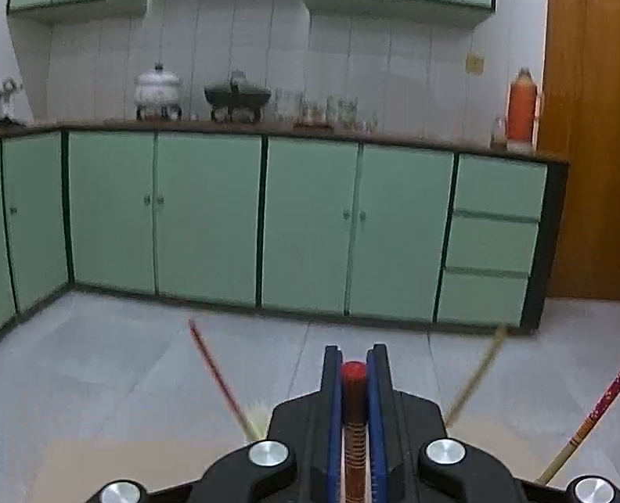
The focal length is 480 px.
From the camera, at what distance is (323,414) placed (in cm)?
9.3

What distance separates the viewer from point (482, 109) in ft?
7.113

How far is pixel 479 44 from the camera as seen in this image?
2079 millimetres

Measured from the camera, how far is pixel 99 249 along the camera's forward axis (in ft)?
6.689

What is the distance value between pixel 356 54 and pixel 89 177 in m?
1.369

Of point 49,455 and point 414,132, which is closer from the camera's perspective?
point 49,455

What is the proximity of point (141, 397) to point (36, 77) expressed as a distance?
6.368 feet

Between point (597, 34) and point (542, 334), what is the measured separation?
156.2cm

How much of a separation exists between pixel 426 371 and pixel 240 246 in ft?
2.889

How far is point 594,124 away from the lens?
210.2 cm

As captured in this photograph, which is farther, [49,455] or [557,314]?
[557,314]

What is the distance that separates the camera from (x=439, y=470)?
0.241 feet

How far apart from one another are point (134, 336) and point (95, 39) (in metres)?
1.673

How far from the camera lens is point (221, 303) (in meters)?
2.035

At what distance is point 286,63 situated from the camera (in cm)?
223.4

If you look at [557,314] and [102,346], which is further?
[557,314]

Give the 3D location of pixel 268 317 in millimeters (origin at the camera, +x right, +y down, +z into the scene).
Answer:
(-181, 281, 2041)

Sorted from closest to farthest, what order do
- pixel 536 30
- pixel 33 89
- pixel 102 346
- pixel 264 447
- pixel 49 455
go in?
pixel 264 447 → pixel 49 455 → pixel 102 346 → pixel 536 30 → pixel 33 89

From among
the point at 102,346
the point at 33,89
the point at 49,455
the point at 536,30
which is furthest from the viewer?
the point at 33,89

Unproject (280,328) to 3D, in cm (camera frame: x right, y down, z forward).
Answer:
(-12.1, 31.5, 194.1)

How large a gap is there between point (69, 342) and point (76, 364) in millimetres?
179

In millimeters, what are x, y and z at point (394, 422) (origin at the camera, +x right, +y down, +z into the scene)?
(16, 34, 89)

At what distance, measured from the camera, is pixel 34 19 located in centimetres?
206.0
